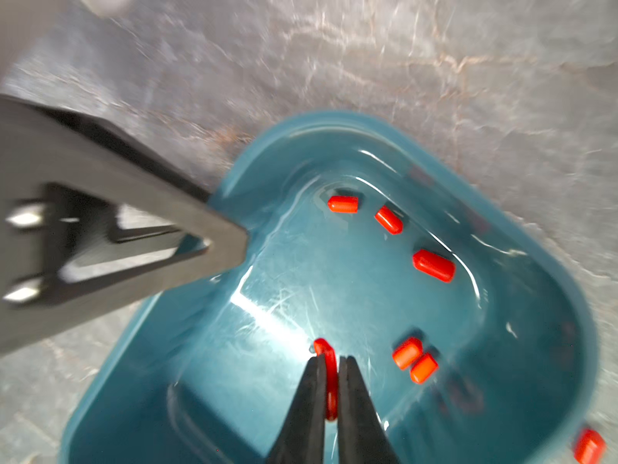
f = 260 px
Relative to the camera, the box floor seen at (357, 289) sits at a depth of 16.7 cm.
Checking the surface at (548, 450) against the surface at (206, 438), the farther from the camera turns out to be the surface at (206, 438).
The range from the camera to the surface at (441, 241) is 15.3 cm.
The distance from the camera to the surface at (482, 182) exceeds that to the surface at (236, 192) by 3.2 cm.
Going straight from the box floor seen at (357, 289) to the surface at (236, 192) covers 9.6 cm.
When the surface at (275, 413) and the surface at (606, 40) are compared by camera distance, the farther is the surface at (606, 40).
